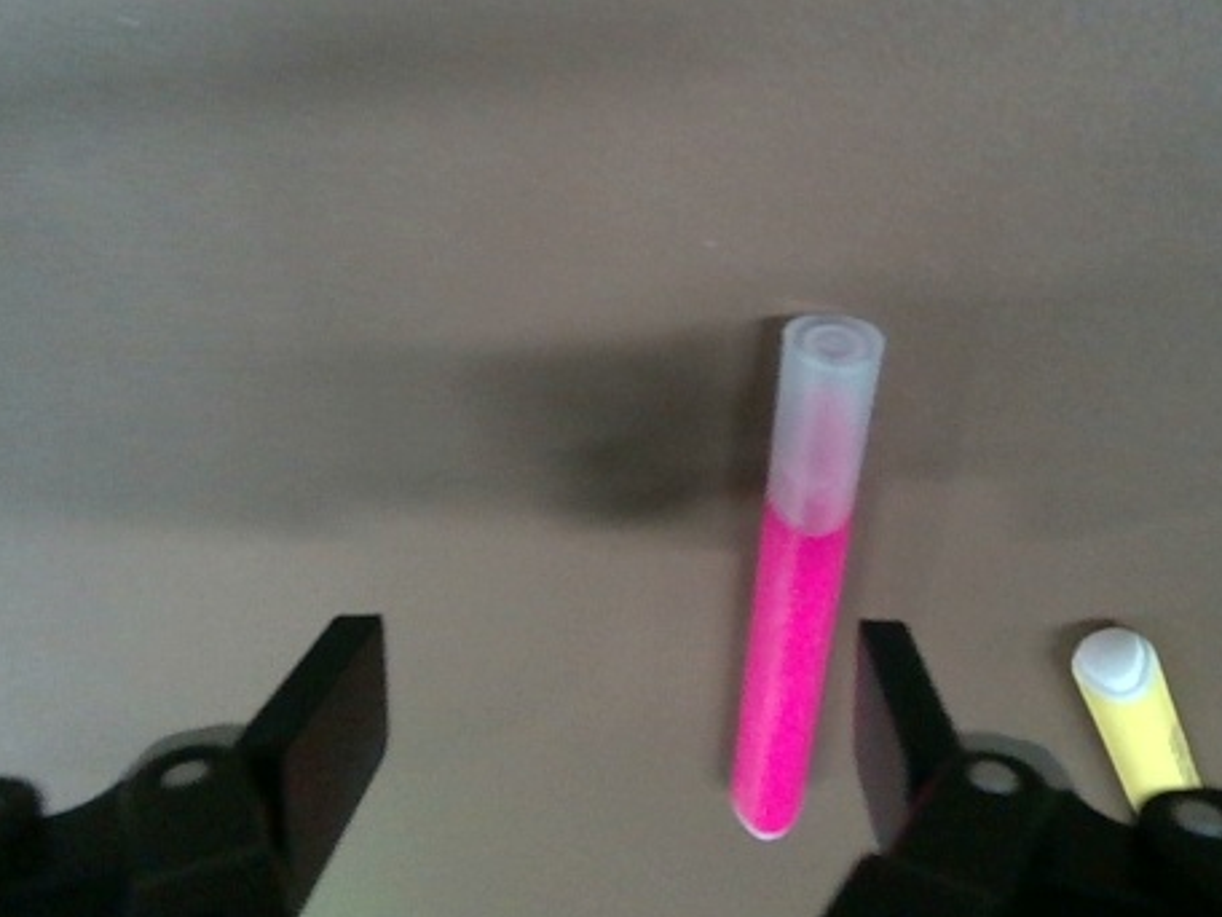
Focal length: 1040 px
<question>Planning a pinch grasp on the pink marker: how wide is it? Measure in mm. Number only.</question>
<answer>16</answer>
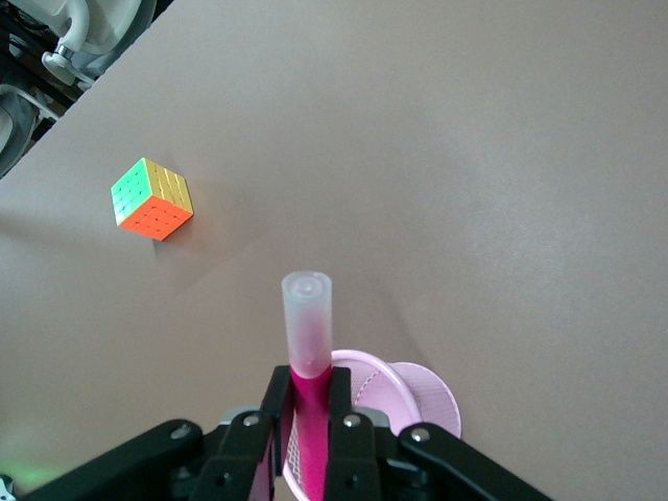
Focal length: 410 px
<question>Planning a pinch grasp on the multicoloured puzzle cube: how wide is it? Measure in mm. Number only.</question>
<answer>81</answer>
